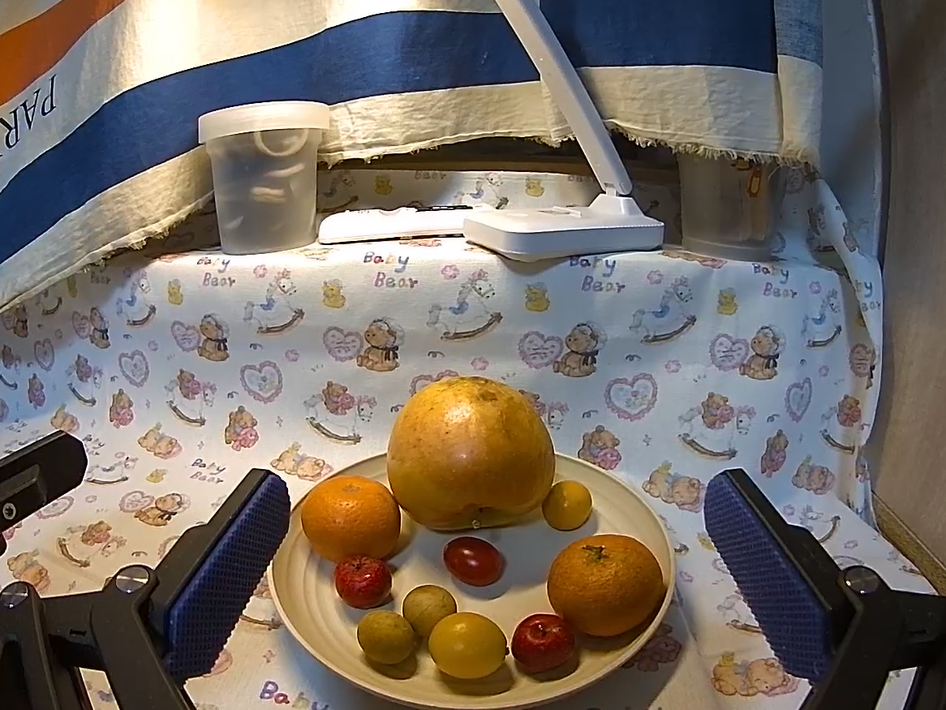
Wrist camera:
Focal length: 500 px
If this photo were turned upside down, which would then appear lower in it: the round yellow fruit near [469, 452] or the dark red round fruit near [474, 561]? the round yellow fruit
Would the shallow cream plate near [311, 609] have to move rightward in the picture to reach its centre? yes
